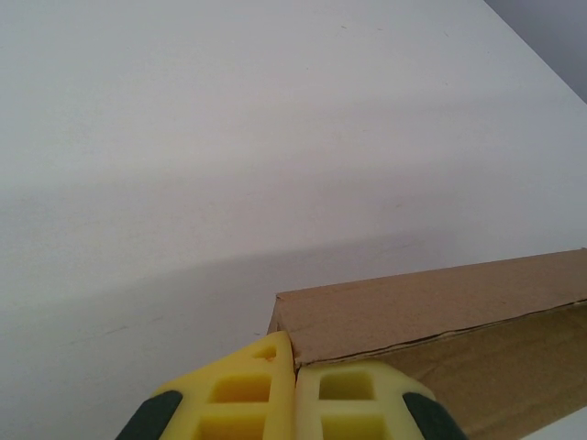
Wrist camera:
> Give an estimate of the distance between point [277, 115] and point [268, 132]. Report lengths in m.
0.022 meters
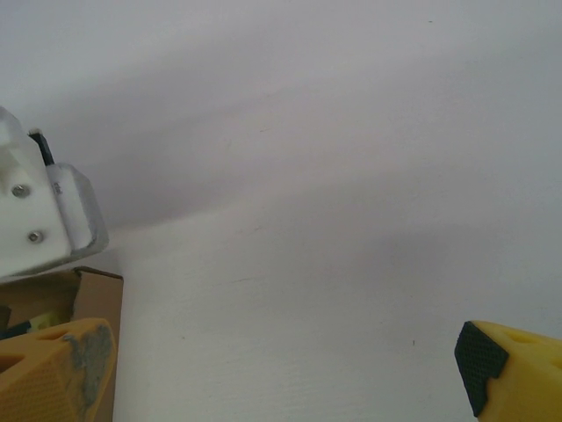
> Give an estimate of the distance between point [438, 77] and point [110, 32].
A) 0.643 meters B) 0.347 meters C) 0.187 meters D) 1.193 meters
B)
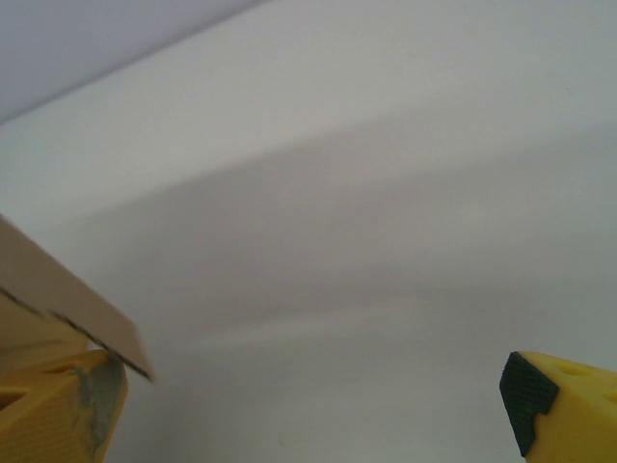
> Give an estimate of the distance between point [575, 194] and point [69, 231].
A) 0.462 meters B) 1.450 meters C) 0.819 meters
A)
